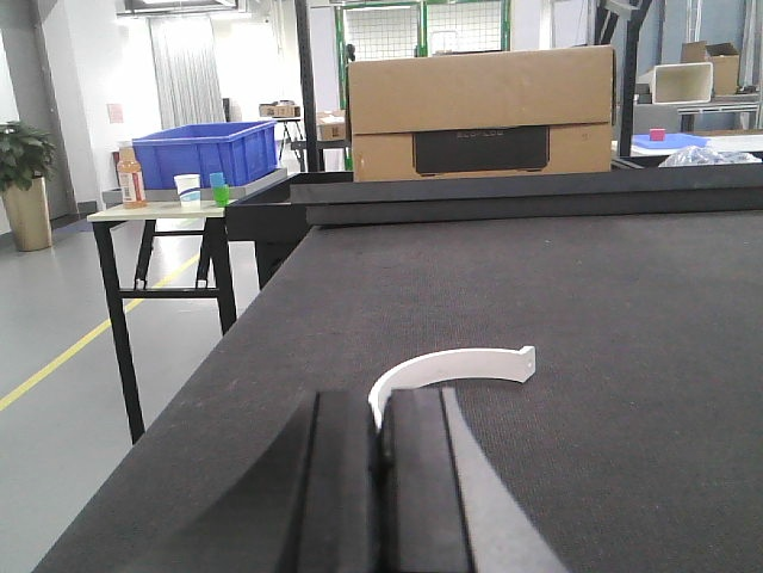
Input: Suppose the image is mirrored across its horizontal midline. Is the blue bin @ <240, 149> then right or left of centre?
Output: Left
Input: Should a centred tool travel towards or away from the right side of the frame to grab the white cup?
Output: Away from
